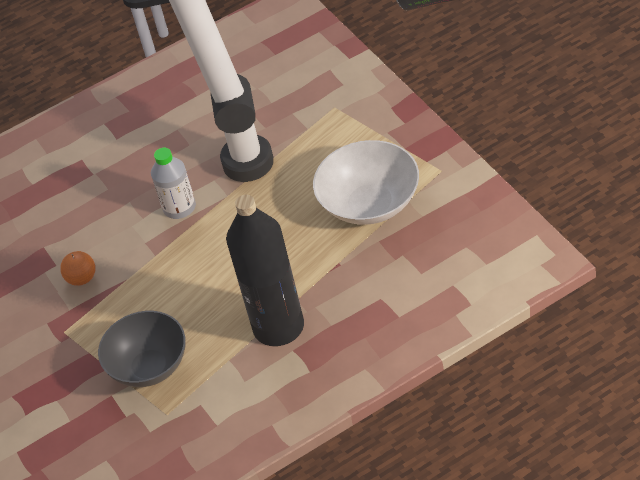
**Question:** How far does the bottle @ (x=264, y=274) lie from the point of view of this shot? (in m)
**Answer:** 2.53

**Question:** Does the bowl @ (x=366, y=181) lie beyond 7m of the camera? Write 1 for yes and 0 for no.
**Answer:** 0

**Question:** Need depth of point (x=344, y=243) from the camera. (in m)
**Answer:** 2.80

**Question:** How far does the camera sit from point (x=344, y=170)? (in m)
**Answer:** 2.88

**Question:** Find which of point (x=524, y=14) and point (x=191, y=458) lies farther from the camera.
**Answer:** point (x=524, y=14)

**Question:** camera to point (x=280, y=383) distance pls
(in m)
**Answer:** 2.62

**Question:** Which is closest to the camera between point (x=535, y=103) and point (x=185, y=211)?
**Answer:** point (x=185, y=211)

